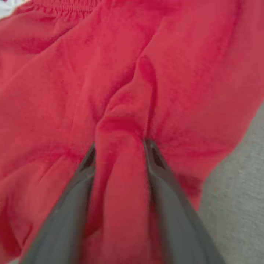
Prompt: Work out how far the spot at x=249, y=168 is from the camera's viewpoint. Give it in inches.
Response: 3.7in

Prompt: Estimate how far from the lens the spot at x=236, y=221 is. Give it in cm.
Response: 8.9cm

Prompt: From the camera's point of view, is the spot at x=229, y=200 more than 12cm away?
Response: no

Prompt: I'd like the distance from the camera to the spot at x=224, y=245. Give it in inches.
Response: 3.4in

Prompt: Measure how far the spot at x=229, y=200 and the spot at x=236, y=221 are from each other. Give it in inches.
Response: 0.4in

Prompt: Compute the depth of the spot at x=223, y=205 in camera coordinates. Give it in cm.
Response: 9.1cm

